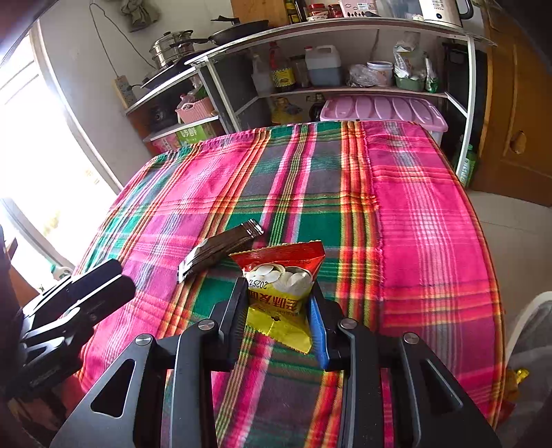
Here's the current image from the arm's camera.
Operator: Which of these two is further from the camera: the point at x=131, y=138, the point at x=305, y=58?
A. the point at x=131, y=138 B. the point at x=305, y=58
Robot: A
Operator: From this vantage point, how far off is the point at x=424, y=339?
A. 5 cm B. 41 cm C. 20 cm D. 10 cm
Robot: D
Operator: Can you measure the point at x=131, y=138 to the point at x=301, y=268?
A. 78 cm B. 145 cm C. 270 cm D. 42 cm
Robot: B
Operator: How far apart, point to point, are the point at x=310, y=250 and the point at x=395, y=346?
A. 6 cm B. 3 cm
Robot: A
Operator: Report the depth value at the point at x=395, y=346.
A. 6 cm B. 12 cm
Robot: A
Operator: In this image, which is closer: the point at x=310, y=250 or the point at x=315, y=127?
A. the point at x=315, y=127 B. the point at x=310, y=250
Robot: B
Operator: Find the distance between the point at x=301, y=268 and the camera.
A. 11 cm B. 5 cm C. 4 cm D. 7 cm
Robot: A
